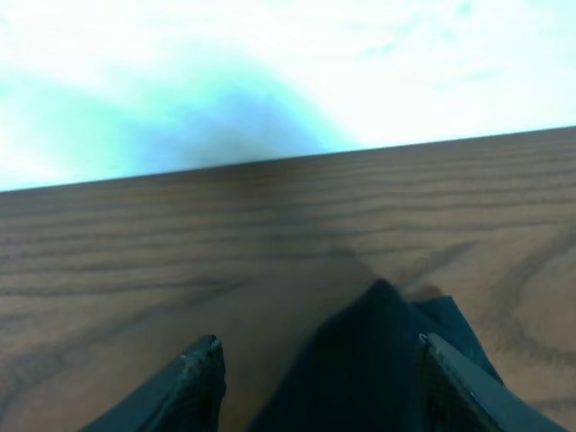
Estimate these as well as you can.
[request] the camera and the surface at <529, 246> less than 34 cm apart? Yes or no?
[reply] Yes.
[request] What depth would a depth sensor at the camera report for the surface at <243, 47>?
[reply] 14.9 cm.
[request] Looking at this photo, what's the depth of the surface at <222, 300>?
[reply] 16.7 cm.
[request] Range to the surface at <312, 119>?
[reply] 18.9 cm.
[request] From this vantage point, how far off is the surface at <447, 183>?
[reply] 20.5 cm.
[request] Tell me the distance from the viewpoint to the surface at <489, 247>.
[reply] 18.4 cm.
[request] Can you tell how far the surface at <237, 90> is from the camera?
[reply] 16.6 cm.
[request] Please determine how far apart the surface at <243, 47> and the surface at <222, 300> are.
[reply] 10.2 cm.
